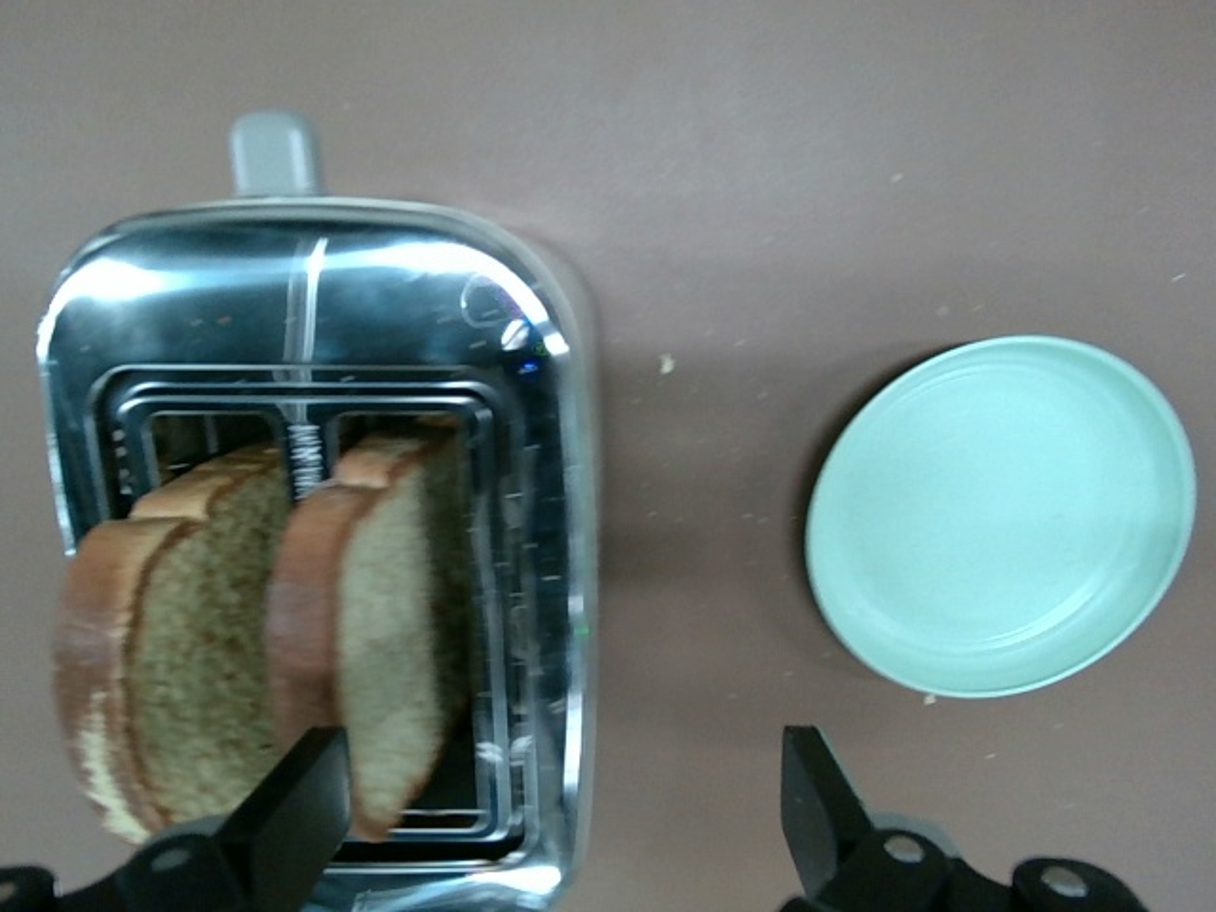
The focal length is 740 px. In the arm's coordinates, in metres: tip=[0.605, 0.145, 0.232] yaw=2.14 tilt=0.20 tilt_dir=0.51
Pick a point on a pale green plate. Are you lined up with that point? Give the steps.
Pale green plate: at (1002, 508)
Spot straight below the gripper: (582, 610)
Gap right in the picture ≈ 0.217 m
Gap up in the picture ≈ -0.033 m (measured in the arm's xy plane; from this camera angle, the point appears above the landing spot)
Picture right, in the arm's axes = (cos(yaw), sin(yaw)) = (cos(2.14), sin(2.14)) = (-0.539, 0.842)
Picture up, in the arm's axes = (-sin(yaw), cos(yaw)) = (-0.842, -0.539)
Move = gap right × picture right + gap up × picture up = 0.217 × (-0.539, 0.842) + (-0.033) × (-0.842, -0.539) = (-0.089, 0.201) m
Goal = tip + move = (0.605, 0.145) + (-0.089, 0.201) = (0.516, 0.346) m
Distance to move = √((-0.089)² + 0.201²) = 0.220 m
Lined up (within 0.02 m)? 0.220 ≥ 0.02, so no
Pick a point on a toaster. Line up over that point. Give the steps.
Toaster: at (289, 314)
Spot straight below the gripper: (582, 610)
Gap right in the picture ≈ -0.075 m
Gap up in the picture ≈ 0.091 m
Picture right, in the arm's axes = (cos(yaw), sin(yaw)) = (cos(2.14), sin(2.14)) = (-0.539, 0.842)
Picture up, in the arm's axes = (-sin(yaw), cos(yaw)) = (-0.842, -0.539)
Move = gap right × picture right + gap up × picture up = -0.075 × (-0.539, 0.842) + 0.091 × (-0.842, -0.539) = (-0.036, -0.112) m
Goal = tip + move = (0.605, 0.145) + (-0.036, -0.112) = (0.569, 0.033) m
Distance to move = √((-0.036)² + (-0.112)²) = 0.118 m
Lined up before moving (within 0.02 m)? 0.118 ≥ 0.02, so no
